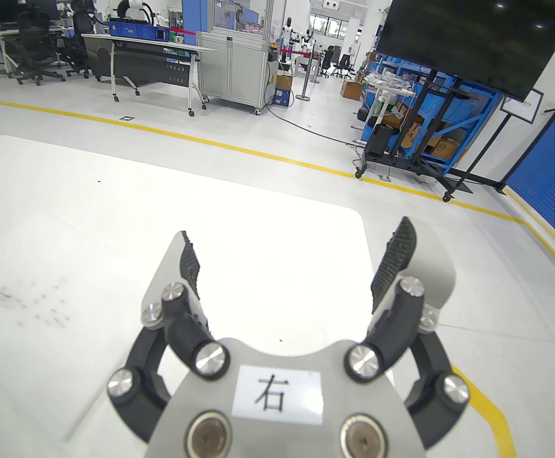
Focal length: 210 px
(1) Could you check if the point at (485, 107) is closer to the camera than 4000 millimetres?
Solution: yes
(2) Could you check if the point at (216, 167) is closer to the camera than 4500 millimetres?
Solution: yes
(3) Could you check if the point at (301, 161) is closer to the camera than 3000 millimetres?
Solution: yes
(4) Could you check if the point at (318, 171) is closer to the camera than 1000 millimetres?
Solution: no
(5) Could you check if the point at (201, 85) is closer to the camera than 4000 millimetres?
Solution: yes
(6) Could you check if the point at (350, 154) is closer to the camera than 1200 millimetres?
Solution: no
